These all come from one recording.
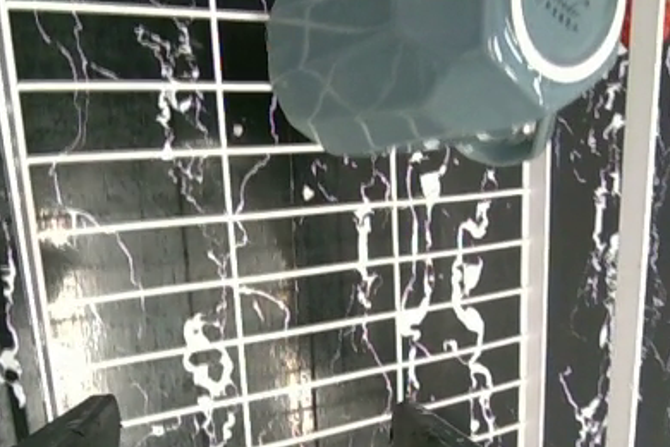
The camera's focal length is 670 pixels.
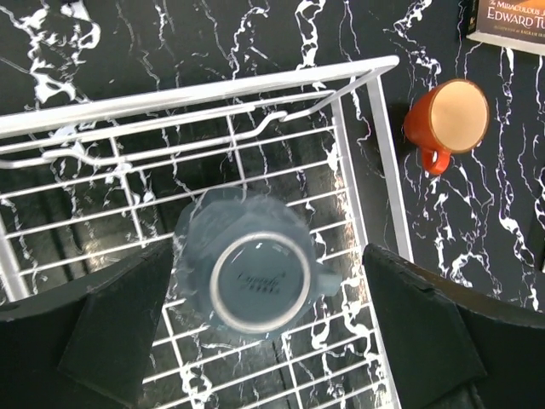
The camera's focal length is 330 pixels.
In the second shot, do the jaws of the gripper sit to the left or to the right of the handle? Left
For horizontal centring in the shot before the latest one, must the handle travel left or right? Left
